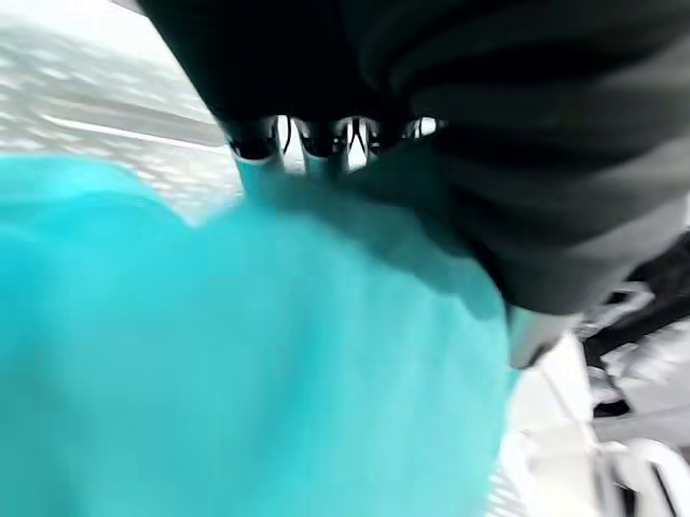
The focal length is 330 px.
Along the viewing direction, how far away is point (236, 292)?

About 3.1 in from the camera.

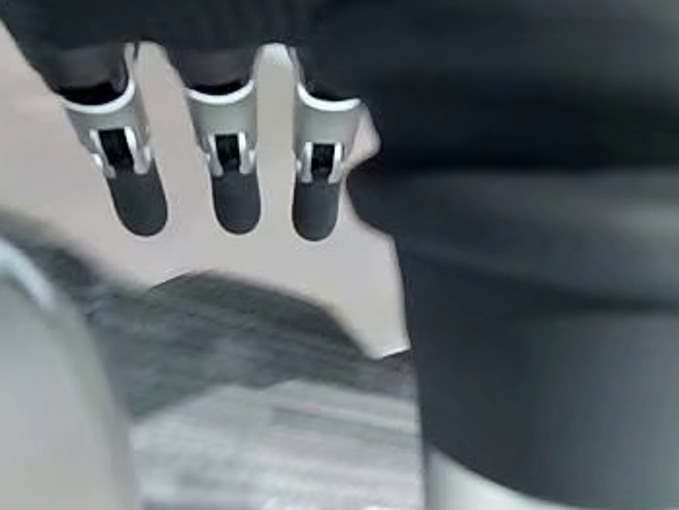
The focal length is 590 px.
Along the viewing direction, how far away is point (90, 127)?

About 5.0 in from the camera.

